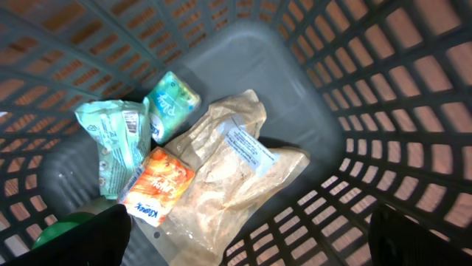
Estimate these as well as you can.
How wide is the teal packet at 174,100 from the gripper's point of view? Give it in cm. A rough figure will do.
About 6 centimeters
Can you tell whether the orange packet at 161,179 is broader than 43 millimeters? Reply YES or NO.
YES
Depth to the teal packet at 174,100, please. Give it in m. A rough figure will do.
About 0.27 meters
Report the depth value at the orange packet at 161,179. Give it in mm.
About 256 millimeters
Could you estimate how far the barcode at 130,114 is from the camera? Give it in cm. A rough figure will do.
About 26 centimeters
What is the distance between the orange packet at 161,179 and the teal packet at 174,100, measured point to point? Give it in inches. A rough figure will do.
About 3 inches
